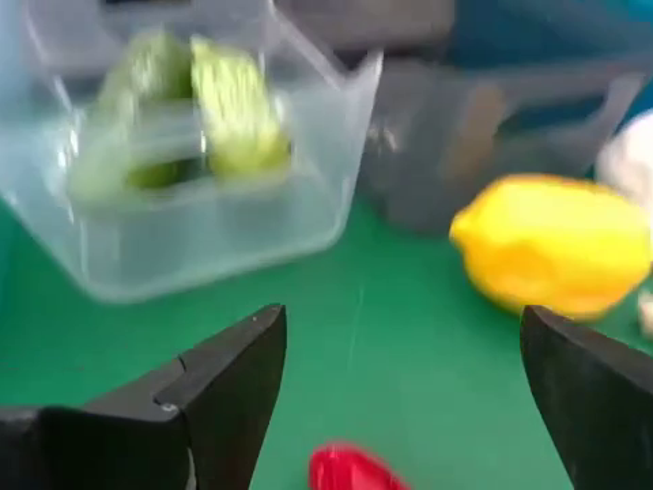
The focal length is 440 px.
Operator: Please report the distance between the fingertips and the small red pepper at (353, 468). [centimetres] Reply in plain English.
Robot: About 4.8 centimetres.
